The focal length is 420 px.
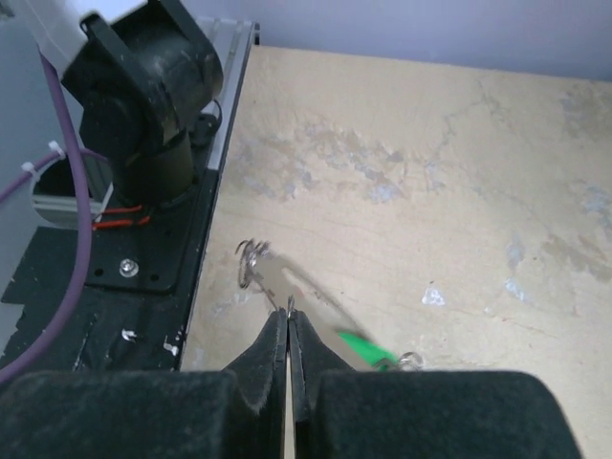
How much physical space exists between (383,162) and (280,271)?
16.1 centimetres

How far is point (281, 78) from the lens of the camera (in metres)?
0.478

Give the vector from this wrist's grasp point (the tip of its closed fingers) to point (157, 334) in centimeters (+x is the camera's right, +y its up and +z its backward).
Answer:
(-9.6, -4.3, -13.1)

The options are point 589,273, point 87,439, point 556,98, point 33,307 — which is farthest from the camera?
point 556,98

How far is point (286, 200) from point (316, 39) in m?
0.278

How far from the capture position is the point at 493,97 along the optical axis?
1.626ft

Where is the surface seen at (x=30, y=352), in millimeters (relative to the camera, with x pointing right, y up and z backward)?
(-162, -72, -236)

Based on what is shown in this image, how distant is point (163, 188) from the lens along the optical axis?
315 mm

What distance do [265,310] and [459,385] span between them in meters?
0.275

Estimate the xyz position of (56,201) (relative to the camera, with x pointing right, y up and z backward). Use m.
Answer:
(-0.203, 0.023, -0.331)

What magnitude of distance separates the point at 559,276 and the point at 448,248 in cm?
9.3

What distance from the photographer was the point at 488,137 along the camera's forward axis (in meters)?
0.449

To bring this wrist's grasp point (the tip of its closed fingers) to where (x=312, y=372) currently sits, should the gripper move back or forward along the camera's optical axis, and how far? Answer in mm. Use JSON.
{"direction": "back", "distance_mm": 62}

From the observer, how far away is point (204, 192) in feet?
1.176

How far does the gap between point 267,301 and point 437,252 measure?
0.148 metres

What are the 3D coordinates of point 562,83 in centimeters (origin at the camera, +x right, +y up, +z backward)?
(32.2, 18.3, -52.7)

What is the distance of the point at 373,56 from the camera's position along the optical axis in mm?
524

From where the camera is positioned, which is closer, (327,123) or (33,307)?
(33,307)

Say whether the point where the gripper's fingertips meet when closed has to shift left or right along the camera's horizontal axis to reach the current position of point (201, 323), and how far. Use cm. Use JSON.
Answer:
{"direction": "left", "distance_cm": 6.8}

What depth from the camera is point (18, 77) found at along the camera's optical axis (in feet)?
1.391

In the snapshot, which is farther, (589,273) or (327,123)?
(327,123)

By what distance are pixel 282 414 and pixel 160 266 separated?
0.257 meters

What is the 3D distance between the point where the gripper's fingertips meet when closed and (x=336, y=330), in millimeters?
158

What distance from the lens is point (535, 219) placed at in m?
0.381

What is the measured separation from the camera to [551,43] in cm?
53.6

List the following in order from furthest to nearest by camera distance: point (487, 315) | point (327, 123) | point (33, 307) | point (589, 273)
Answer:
point (327, 123) > point (589, 273) > point (487, 315) > point (33, 307)

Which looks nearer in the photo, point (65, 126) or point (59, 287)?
point (65, 126)
